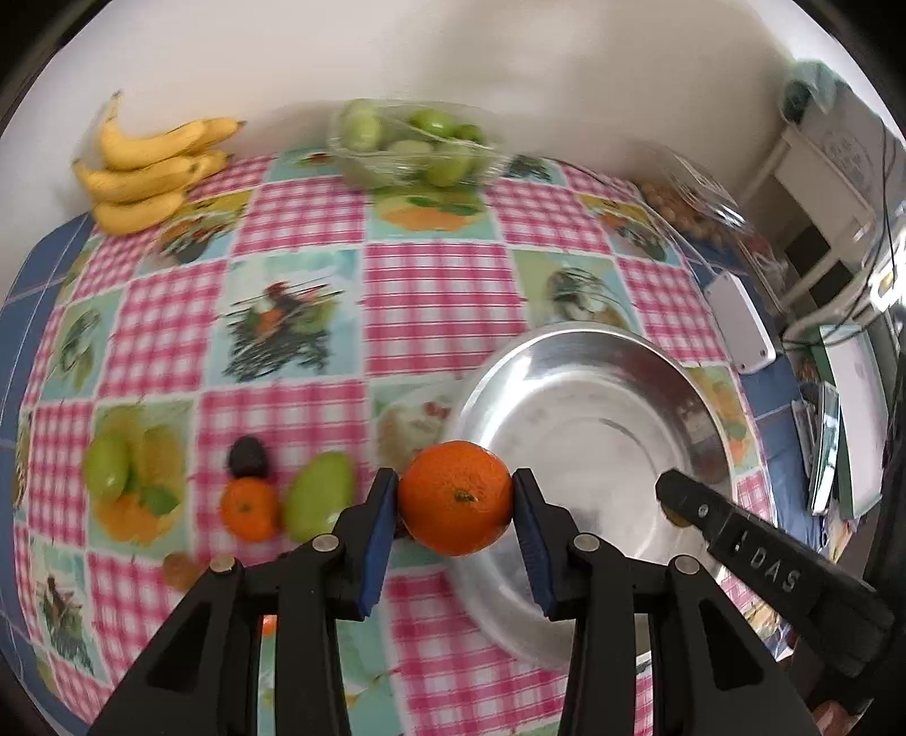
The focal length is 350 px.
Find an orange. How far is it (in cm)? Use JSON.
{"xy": [454, 489], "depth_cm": 10.2}
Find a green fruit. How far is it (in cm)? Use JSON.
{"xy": [322, 489], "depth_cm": 16.1}
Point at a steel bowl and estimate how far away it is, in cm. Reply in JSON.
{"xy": [586, 405], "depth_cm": 23.7}
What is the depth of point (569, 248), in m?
0.301
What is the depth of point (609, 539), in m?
0.201
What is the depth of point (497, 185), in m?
0.336
